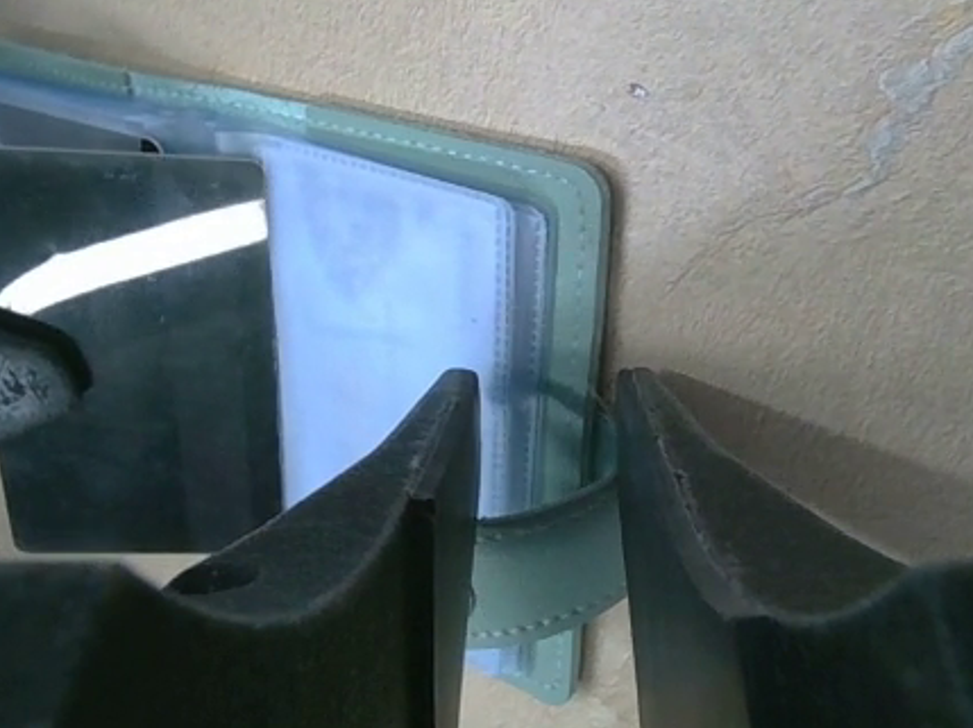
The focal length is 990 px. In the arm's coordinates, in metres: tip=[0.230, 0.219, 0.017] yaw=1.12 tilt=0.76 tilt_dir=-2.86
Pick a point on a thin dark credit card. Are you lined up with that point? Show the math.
Thin dark credit card: at (121, 350)
Going straight down, the gripper lands at: (560, 376)
Error right in the image ≈ -0.085 m
Error up in the image ≈ -0.009 m, after correcting for the viewing angle (in raw pixels, the point is above the landing spot)
Image right, in the arm's axes = (cos(yaw), sin(yaw)) = (cos(1.12), sin(1.12)) = (0.436, 0.900)
Image up, in the arm's axes = (-sin(yaw), cos(yaw)) = (-0.900, 0.436)
Move = error right · image right + error up · image up = -0.085 · (0.436, 0.900) + (-0.009) · (-0.900, 0.436) = (-0.029, -0.080) m
Target = tip + move = (0.230, 0.219) + (-0.029, -0.080) = (0.201, 0.139) m
Distance to move = √((-0.029)² + (-0.080)²) = 0.085 m
Lined up (within 0.02 m)? 0.085 ≥ 0.02, so no
